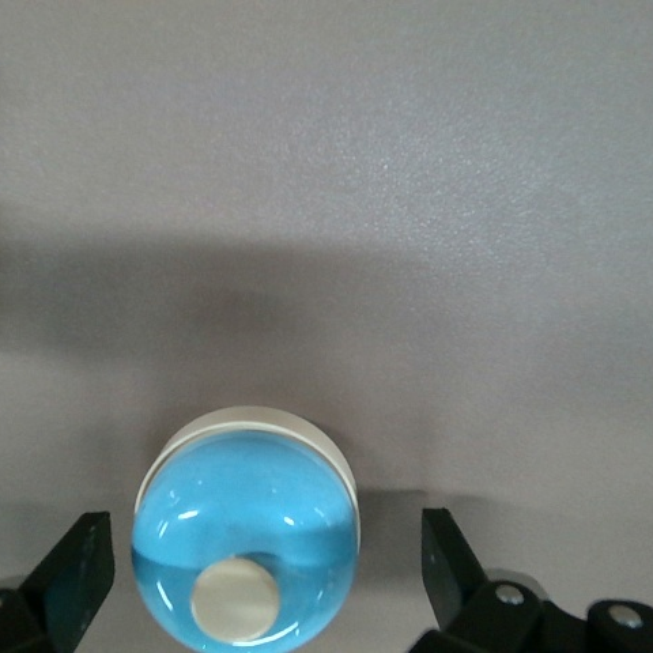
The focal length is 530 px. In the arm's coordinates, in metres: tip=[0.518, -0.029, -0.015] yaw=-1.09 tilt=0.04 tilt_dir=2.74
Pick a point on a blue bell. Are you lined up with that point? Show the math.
Blue bell: pixel (246, 525)
Where the gripper would land: (266, 520)
Error right in the image: about -0.001 m
Error up in the image: about 0.021 m
Image right, in the arm's axes = (cos(yaw), sin(yaw)) = (cos(-1.09), sin(-1.09)) = (0.462, -0.887)
Image up, in the arm's axes = (-sin(yaw), cos(yaw)) = (0.887, 0.462)
Move = error right * image right + error up * image up = -0.001 * (0.462, -0.887) + 0.021 * (0.887, 0.462) = (0.018, 0.011) m
Goal = tip + move = (0.518, -0.029) + (0.018, 0.011) = (0.536, -0.018) m
Length of the move = sqrt(0.018^2 + 0.011^2) = 0.021 m
Lined up (within 0.02 m)? 0.021 >= 0.02, so no
